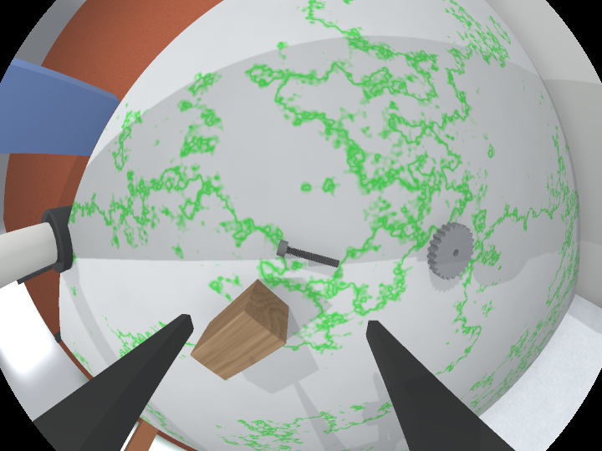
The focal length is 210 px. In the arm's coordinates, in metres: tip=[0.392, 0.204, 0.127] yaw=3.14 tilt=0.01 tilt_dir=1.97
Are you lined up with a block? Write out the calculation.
Block: at (243, 332)
Spot straight below the gripper: (285, 265)
Gap right in the picture ≈ -0.025 m
Gap up in the picture ≈ -0.028 m
Picture right, in the arm's axes = (cos(yaw), sin(yaw)) = (cos(3.14), sin(3.14)) = (-1.000, 0.002)
Picture up, in the arm's axes = (-sin(yaw), cos(yaw)) = (-0.002, -1.000)
Move = gap right · picture right + gap up · picture up = -0.025 · (-1.000, 0.002) + (-0.028) · (-0.002, -1.000) = (0.025, 0.028) m
Goal = tip + move = (0.392, 0.204) + (0.025, 0.028) = (0.417, 0.232) m
Length of the move = √(0.025² + 0.028²) = 0.038 m
Lined up (within 0.02 m)? 0.038 ≥ 0.02, so no
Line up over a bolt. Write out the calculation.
Bolt: at (304, 254)
Spot straight below the gripper: (285, 265)
Gap right in the picture ≈ 0.013 m
Gap up in the picture ≈ 0.011 m
Picture right, in the arm's axes = (cos(yaw), sin(yaw)) = (cos(3.14), sin(3.14)) = (-1.000, 0.002)
Picture up, in the arm's axes = (-sin(yaw), cos(yaw)) = (-0.002, -1.000)
Move = gap right · picture right + gap up · picture up = 0.013 · (-1.000, 0.002) + 0.011 · (-0.002, -1.000) = (-0.013, -0.011) m
Goal = tip + move = (0.392, 0.204) + (-0.013, -0.011) = (0.379, 0.193) m
Length of the move = √((-0.013)² + (-0.011)²) = 0.017 m
Lined up before the move (within 0.02 m)? 0.017 < 0.02, so yes
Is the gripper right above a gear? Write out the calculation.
Gear: at (446, 248)
Spot straight below the gripper: (285, 265)
Gap right in the picture ≈ 0.129 m
Gap up in the picture ≈ 0.013 m
Picture right, in the arm's axes = (cos(yaw), sin(yaw)) = (cos(3.14), sin(3.14)) = (-1.000, 0.002)
Picture up, in the arm's axes = (-sin(yaw), cos(yaw)) = (-0.002, -1.000)
Move = gap right · picture right + gap up · picture up = 0.129 · (-1.000, 0.002) + 0.013 · (-0.002, -1.000) = (-0.129, -0.013) m
Goal = tip + move = (0.392, 0.204) + (-0.129, -0.013) = (0.263, 0.191) m
Length of the move = √((-0.129)² + (-0.013)²) = 0.130 m
Lined up (within 0.02 m)? 0.130 ≥ 0.02, so no
